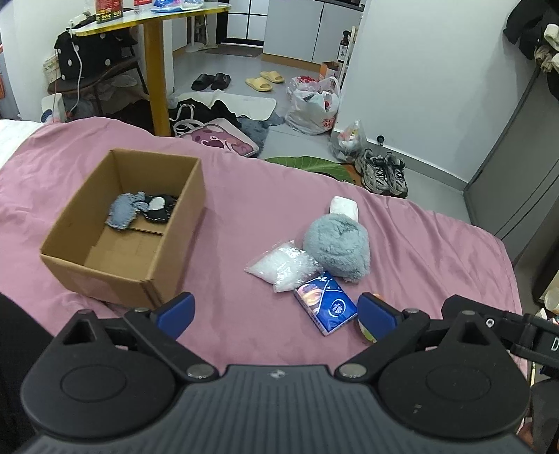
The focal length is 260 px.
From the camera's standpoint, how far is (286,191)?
16.97 inches

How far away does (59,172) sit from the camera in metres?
0.40

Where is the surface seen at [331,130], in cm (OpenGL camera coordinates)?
(31.8, 59.1, -139.8)

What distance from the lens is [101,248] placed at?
1.030 feet

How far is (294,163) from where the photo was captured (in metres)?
1.19

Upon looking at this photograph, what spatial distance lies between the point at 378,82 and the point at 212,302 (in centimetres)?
124.5

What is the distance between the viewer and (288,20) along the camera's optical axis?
1.72 m

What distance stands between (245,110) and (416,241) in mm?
1343

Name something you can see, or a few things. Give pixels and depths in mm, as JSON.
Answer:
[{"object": "open brown cardboard box", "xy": [167, 276], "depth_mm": 253}]

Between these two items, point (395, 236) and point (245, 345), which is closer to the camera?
point (245, 345)

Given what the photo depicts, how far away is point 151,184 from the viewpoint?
362mm

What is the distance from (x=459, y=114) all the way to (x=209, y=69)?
1931mm

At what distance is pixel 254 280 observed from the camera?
0.33 meters

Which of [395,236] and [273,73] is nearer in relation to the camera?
[395,236]

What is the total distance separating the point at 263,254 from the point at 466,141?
4.539ft

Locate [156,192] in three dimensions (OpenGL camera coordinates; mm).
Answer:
(-187, 62, -372)

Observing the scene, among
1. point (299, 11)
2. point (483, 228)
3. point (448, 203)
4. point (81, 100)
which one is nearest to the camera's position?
point (81, 100)

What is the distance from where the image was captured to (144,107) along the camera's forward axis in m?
1.08
